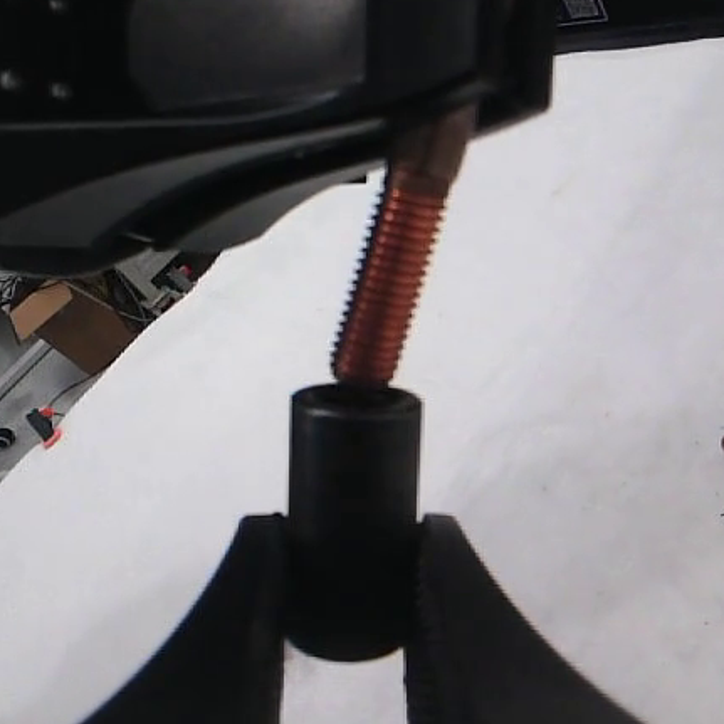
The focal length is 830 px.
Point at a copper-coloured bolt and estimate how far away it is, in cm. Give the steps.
Pixel: (427, 160)
Edges: (354, 384), (439, 122)
Apparent span = √((439 − 354)² + (384 − 122)²) = 275 px
Actual span ≈ 3.6 cm
Distance from the camera = focal length × actual span ÷ apparent span = 830 × 3.6 ÷ 275 = 10.9 cm
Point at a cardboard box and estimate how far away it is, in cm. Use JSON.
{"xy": [76, 323], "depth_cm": 228.8}
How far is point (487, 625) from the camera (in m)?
0.092
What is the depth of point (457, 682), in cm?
8.7
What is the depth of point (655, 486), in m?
0.338
